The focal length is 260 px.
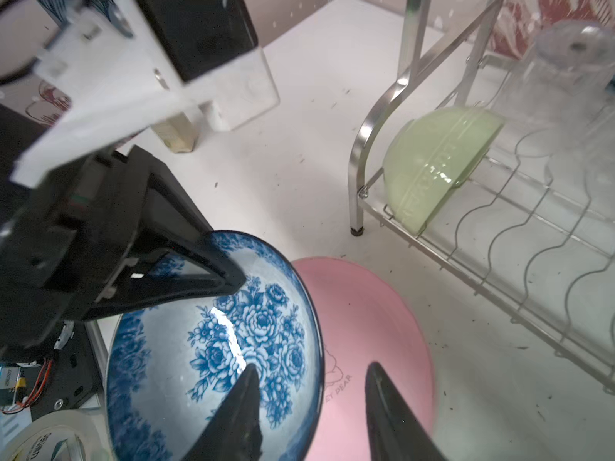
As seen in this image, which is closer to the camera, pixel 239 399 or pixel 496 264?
pixel 239 399

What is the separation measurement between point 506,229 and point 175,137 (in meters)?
0.477

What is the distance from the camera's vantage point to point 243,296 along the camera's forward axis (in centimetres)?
16.8

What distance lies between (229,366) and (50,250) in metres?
0.119

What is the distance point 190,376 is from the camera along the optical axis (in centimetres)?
16.3

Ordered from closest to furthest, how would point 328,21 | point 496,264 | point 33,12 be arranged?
point 496,264 → point 33,12 → point 328,21

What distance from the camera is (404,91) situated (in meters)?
0.213

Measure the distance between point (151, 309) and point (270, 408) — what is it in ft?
0.290

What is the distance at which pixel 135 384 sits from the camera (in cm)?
15.0

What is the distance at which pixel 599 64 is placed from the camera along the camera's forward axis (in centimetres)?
20.7

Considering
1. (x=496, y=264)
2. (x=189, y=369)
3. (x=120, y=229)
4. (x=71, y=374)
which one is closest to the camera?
(x=120, y=229)

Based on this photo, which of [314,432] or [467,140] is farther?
[467,140]

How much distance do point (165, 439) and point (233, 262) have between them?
9.6cm

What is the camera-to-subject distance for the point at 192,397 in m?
0.159

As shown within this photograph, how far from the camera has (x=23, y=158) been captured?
0.289ft

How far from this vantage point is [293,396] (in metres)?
0.140

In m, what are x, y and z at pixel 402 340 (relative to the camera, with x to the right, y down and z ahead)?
(0.088, 0.096, 0.241)

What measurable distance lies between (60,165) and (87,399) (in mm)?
330

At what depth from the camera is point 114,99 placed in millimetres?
89

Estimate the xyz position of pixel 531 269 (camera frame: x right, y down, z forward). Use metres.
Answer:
(0.242, 0.039, 0.275)

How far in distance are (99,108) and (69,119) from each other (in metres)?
0.011

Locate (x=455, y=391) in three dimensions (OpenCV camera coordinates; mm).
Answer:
(141, 143, 245)

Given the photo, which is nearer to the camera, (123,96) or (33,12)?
(123,96)
